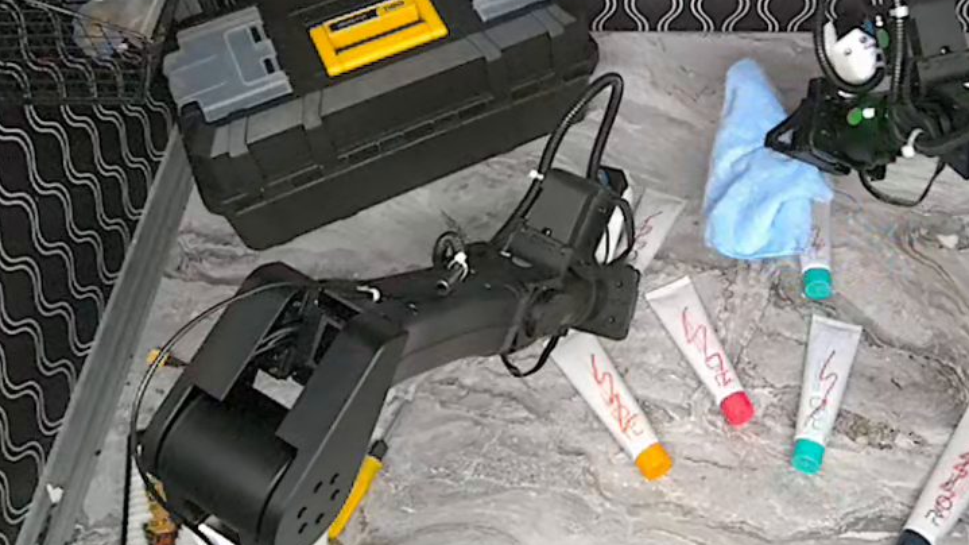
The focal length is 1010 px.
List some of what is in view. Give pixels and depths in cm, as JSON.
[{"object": "white tube teal cap", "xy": [829, 352], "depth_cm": 95.3}, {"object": "black toolbox yellow latch", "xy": [382, 82], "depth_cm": 96.3}, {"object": "white tube orange cap", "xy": [585, 358], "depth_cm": 94.7}]
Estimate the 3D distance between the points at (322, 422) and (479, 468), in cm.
43.1
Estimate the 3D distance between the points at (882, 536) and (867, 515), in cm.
2.0
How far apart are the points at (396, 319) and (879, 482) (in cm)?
52.7
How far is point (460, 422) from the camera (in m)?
0.924
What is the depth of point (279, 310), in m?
0.524
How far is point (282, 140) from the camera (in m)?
0.931
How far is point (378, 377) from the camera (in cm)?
50.8
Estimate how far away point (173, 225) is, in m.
1.088
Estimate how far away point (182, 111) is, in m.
0.926
